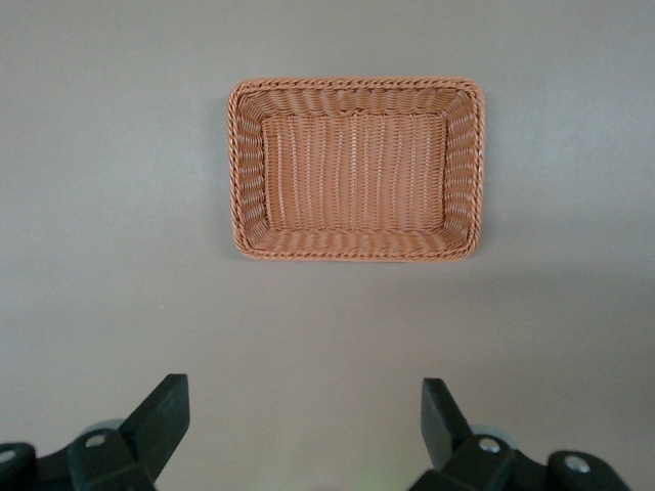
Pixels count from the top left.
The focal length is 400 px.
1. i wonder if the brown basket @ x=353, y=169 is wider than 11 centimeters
yes
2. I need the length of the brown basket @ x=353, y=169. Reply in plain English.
The length of the brown basket @ x=353, y=169 is about 34.4 centimeters.
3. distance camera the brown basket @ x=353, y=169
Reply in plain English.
In this image, the depth of the brown basket @ x=353, y=169 is roughly 59.9 centimeters.
